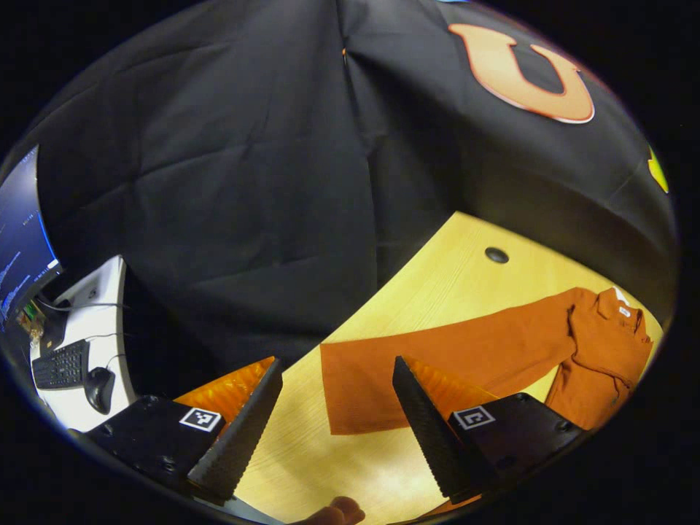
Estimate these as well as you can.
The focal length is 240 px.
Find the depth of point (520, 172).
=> 35.0 centimetres.
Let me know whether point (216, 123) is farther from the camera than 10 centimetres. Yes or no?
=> Yes.
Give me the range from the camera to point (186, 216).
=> 46.3 centimetres.
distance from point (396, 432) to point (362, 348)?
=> 12.6 centimetres.
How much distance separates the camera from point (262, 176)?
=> 46.9 centimetres.
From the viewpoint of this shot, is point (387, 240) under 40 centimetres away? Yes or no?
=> No.
